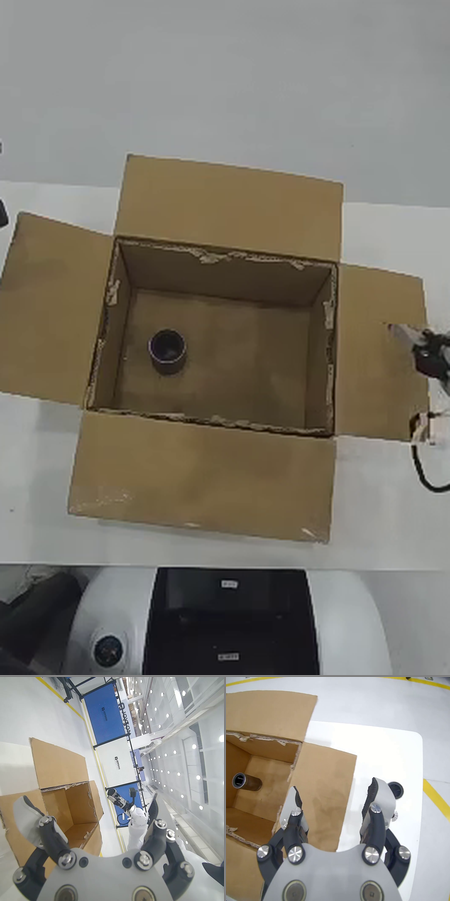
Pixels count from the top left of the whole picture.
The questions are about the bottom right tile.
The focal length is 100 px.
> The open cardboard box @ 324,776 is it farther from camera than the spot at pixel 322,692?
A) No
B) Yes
A
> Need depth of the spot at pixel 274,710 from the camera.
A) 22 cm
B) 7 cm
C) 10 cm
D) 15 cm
A
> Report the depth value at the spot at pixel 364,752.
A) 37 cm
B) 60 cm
A
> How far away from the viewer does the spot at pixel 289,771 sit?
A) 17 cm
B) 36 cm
B
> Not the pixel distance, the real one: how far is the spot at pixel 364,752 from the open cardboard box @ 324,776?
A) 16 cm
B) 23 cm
B
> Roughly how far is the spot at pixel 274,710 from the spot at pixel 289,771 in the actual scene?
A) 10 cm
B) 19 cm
B
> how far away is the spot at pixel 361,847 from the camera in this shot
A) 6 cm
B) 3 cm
A
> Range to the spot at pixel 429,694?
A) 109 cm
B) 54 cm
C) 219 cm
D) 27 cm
A
